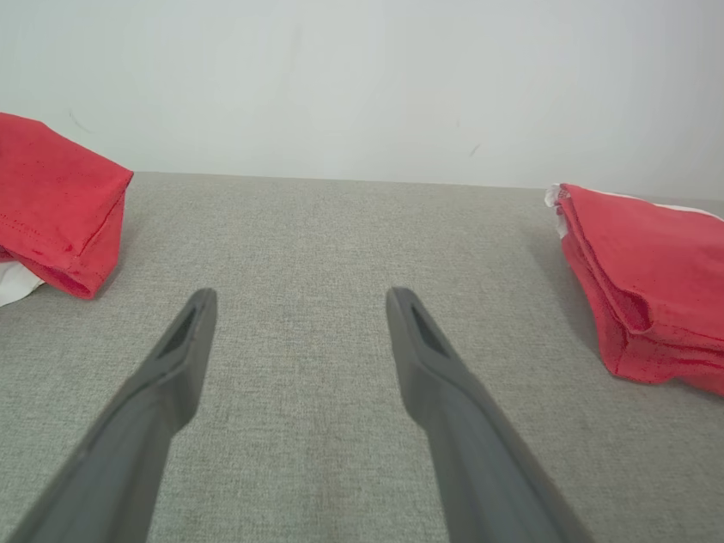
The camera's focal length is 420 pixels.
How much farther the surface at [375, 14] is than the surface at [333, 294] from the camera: 27.9 cm.
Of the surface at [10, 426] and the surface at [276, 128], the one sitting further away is the surface at [276, 128].
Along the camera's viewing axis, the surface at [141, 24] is 50.9 cm out.
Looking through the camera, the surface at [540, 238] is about 37.2 cm away.
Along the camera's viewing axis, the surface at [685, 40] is 62.1 cm out.
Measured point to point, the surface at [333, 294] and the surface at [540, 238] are 19.9 cm apart.
